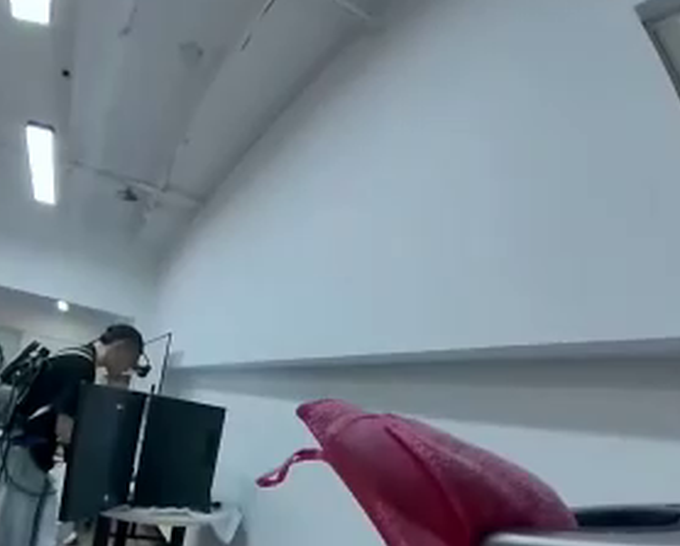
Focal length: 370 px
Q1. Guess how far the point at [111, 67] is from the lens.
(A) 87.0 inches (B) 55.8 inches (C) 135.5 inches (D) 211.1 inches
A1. (A)

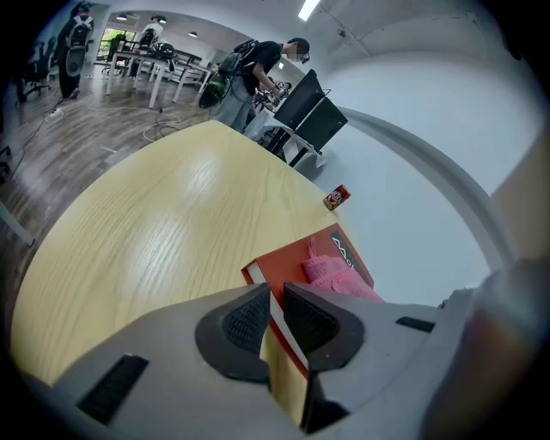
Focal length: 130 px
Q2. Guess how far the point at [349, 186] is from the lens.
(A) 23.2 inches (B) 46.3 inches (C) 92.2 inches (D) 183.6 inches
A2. (B)

